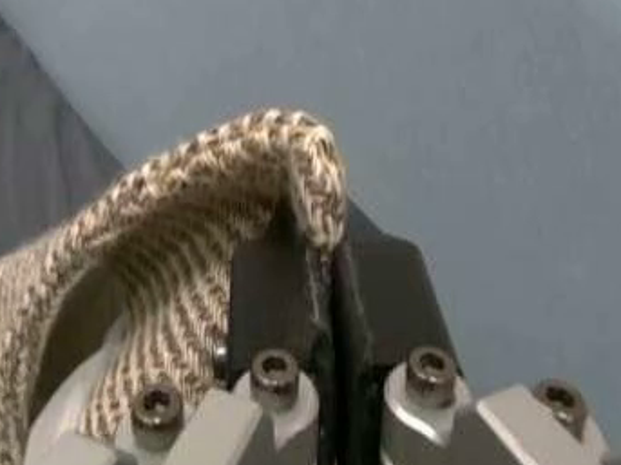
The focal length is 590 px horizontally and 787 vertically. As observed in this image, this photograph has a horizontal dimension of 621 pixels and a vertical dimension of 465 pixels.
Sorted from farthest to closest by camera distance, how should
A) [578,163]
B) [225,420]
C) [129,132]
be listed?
[129,132], [578,163], [225,420]

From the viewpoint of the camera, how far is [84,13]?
0.570m

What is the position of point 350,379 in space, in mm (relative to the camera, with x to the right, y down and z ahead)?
(6, 18, 99)

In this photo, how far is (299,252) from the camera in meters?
0.117

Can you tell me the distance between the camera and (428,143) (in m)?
0.420

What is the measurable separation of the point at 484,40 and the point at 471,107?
0.109 feet

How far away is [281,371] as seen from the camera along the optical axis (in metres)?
0.093

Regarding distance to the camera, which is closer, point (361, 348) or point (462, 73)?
point (361, 348)

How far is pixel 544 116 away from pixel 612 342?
117 mm

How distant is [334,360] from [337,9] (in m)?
0.356

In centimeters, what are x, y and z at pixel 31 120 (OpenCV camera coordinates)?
(-27.5, -8.3, 55.7)

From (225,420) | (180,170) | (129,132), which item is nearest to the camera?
(225,420)

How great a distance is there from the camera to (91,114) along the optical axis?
605 millimetres

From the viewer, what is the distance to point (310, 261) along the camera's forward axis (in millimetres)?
115

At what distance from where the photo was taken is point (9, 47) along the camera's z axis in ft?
2.004

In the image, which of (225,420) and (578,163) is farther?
(578,163)

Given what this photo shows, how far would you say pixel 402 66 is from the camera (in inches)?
16.32

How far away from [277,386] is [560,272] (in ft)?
1.143

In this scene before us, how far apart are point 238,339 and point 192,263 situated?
0.043 meters

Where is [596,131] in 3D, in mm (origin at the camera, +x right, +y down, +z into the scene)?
(168, -45, 363)

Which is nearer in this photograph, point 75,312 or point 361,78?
point 75,312

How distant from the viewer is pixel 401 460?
0.298ft

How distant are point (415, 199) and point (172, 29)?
9.58 inches
